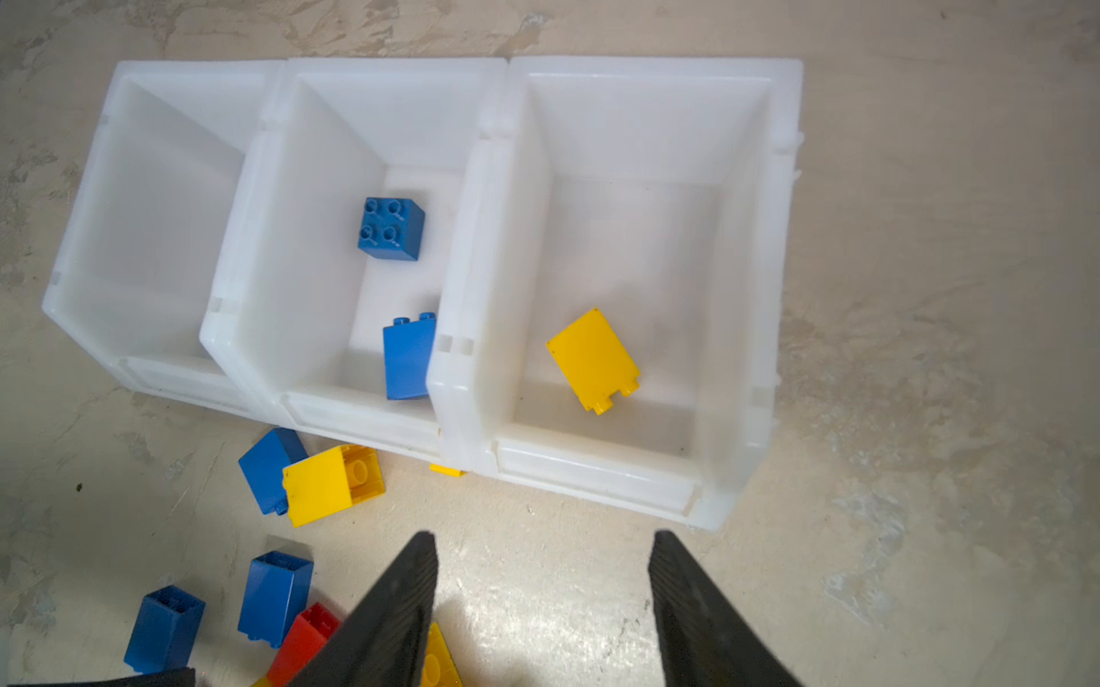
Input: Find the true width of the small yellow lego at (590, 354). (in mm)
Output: 31 millimetres
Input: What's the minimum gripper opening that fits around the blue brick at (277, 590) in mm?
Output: 36 millimetres
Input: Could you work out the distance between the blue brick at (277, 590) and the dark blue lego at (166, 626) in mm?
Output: 82 millimetres
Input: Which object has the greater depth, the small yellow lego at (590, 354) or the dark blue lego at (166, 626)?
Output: the dark blue lego
